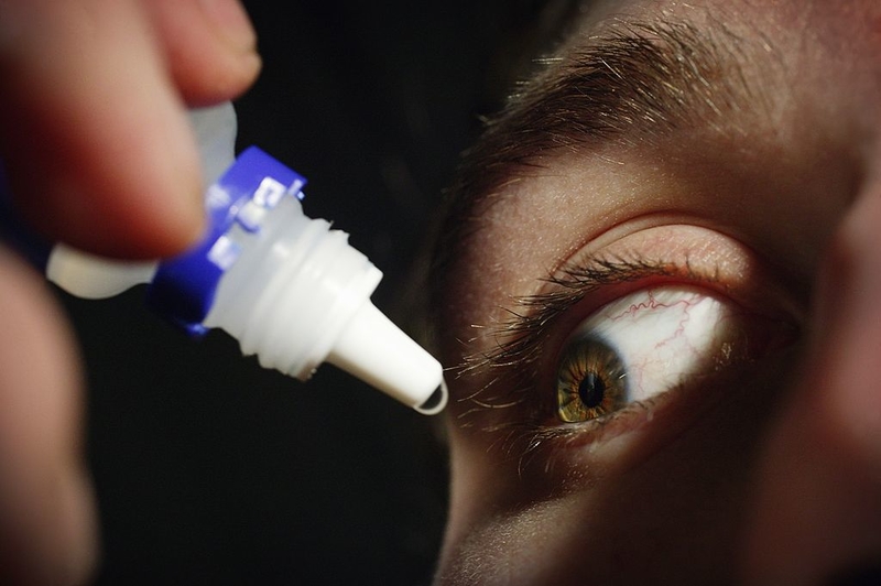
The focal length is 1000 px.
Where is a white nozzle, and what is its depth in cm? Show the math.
Location: (389, 360)
Opposite edges: (345, 327), (445, 403)
Span in pixels = √((445 − 345)² + (403 − 327)²) = 126 px
Real span ≈ 1.3 cm
Distance = focal length × real span / span in pixels = 1000 × 1.3 / 126 = 10.3 cm
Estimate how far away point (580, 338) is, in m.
0.14
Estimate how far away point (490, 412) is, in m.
0.14
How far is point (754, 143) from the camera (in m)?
0.12
